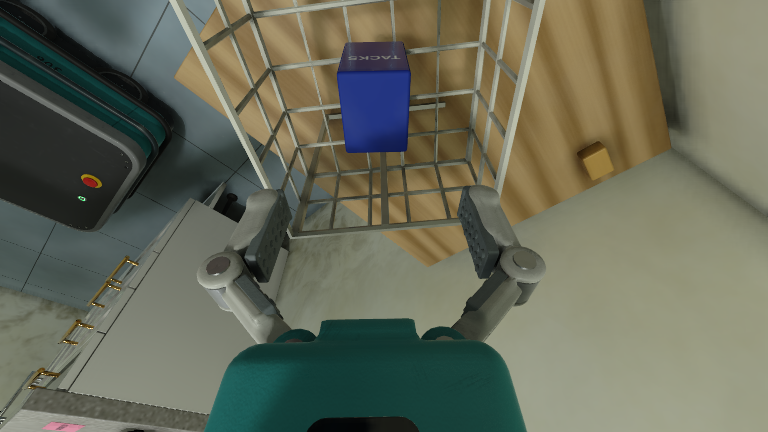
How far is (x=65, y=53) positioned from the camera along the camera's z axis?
0.75 meters

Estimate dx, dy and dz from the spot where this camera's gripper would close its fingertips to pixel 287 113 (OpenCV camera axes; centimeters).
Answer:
(-7.2, -7.5, 11.0)

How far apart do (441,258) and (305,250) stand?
72.2 cm

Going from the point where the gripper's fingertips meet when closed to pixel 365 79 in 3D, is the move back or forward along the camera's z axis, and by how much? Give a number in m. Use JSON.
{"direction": "forward", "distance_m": 0.036}

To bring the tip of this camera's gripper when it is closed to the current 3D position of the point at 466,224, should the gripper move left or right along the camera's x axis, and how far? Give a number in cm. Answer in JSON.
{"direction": "right", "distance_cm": 3.5}

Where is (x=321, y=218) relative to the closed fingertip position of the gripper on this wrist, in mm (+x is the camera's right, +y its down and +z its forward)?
(-259, 17, 1098)

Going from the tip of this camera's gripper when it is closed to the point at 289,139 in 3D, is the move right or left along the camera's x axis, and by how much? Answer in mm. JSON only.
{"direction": "left", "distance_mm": 122}

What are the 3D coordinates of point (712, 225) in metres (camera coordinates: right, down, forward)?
(0.423, 0.012, 0.373)

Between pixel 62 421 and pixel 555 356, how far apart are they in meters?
0.99

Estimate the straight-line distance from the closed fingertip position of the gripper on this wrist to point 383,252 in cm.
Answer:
69.6

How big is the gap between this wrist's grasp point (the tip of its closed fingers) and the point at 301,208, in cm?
13.4

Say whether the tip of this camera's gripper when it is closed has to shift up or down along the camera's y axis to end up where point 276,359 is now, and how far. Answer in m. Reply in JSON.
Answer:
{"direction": "down", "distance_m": 0.034}

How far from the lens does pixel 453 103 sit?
356mm

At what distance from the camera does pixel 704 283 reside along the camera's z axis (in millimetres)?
350

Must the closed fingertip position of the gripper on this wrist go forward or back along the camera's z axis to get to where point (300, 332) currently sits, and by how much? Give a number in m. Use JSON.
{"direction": "back", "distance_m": 0.048}

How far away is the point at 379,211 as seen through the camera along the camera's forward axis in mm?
482

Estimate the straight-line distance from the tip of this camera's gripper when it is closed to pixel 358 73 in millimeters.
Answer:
78

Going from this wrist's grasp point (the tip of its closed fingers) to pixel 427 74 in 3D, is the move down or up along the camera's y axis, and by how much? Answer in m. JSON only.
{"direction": "up", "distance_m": 0.155}

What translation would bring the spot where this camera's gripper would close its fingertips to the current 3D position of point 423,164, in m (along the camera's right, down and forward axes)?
(0.040, -0.041, 0.146)

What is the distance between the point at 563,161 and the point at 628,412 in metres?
0.32
